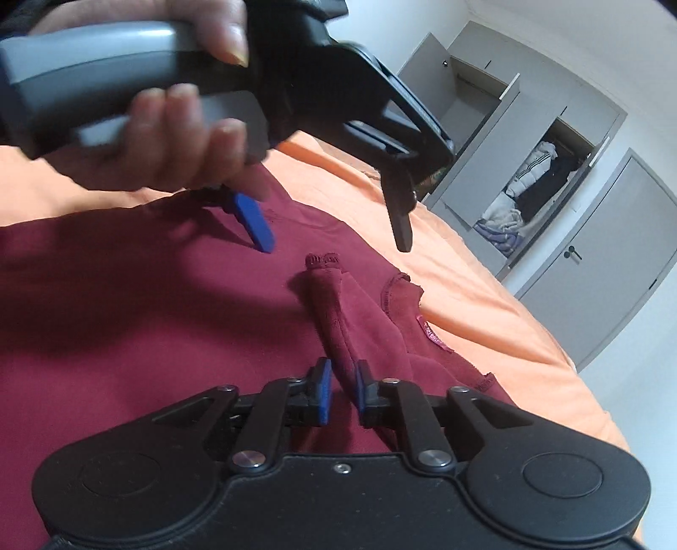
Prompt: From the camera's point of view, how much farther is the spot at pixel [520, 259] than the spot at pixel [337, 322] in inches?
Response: 81.9

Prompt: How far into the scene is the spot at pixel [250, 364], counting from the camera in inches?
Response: 6.3

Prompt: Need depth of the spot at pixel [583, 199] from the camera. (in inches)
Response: 75.9

